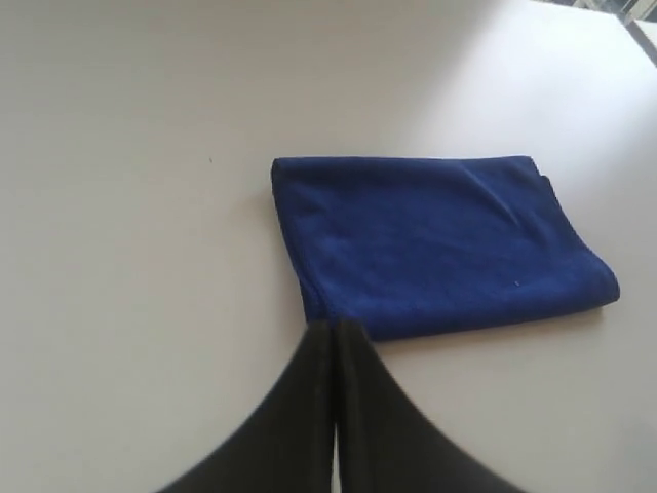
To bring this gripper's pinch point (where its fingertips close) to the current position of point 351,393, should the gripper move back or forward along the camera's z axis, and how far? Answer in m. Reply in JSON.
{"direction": "back", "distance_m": 0.035}

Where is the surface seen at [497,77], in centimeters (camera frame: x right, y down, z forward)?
(22.0, -18.8, 65.6)

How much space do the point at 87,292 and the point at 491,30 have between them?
24.99 inches

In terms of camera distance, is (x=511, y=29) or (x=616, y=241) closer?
(x=616, y=241)

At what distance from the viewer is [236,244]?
401mm

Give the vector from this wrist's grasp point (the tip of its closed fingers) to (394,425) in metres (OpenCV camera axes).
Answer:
(0.008, -0.002, -0.045)

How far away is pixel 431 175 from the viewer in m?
0.487

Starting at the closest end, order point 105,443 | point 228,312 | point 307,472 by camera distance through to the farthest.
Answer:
point 307,472 → point 105,443 → point 228,312

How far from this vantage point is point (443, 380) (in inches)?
15.05

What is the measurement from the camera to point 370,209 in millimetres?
449

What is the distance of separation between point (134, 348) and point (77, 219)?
10.9cm

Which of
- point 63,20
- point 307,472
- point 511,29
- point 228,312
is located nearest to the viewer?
point 307,472

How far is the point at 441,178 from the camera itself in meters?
0.490

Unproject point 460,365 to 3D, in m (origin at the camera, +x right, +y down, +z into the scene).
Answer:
(0.104, 0.110, 0.395)

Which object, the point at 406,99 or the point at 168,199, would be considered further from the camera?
the point at 406,99

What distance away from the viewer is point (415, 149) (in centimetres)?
53.0

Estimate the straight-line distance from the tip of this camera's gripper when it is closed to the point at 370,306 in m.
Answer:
0.268

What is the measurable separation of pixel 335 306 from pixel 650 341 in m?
0.312

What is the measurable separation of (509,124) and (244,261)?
1.249 ft

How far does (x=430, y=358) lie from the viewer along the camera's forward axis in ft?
1.277

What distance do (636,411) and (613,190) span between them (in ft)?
0.877

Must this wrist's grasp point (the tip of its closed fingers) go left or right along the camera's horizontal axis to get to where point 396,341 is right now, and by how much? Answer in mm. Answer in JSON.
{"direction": "right", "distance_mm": 52}

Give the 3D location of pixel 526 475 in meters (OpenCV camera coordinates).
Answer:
(0.140, 0.176, 0.358)

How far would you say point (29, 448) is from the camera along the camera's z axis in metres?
0.283

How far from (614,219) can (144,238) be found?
485 mm

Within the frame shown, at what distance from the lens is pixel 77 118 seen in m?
0.423
